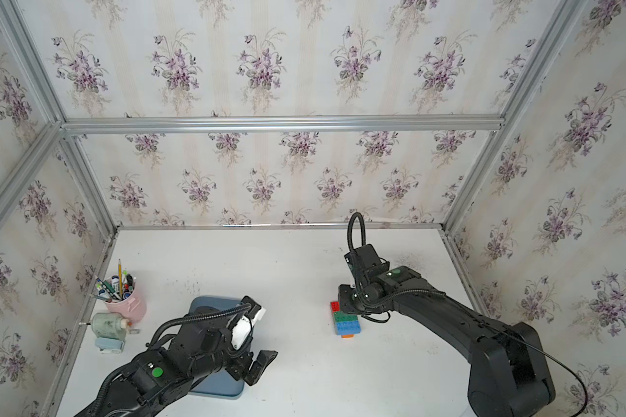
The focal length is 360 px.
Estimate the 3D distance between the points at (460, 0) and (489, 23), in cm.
9.7
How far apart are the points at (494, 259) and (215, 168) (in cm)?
88.9
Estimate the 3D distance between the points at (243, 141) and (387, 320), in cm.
65.7
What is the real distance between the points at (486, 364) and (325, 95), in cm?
77.3
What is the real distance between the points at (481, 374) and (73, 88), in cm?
107.3
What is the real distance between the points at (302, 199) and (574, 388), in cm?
86.3
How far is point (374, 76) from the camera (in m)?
0.910
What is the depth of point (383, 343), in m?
0.966
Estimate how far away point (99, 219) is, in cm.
120.0
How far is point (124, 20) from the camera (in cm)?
80.4
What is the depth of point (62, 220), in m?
1.013
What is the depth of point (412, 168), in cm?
112.7
